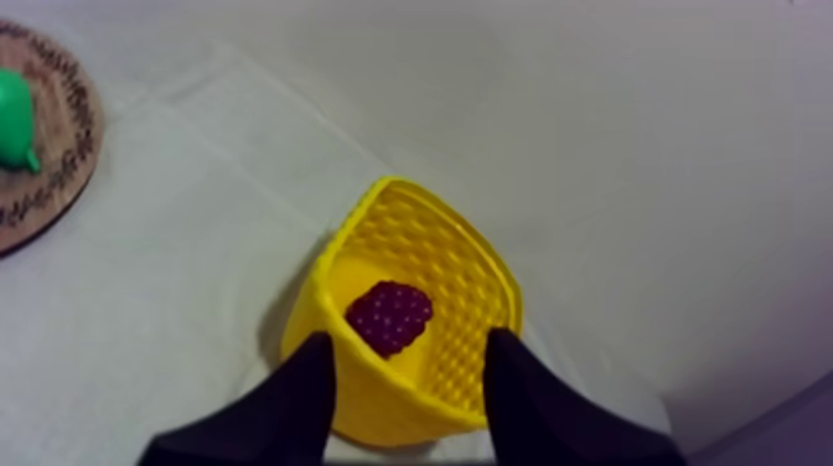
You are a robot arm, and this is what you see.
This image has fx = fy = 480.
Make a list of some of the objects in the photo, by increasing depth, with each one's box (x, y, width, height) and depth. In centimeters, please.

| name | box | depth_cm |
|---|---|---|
| round wooden board | [0, 19, 104, 234] | 32.6 |
| dark red raspberry | [346, 281, 87, 77] | 39.5 |
| yellow plastic basket | [281, 177, 241, 269] | 46.7 |

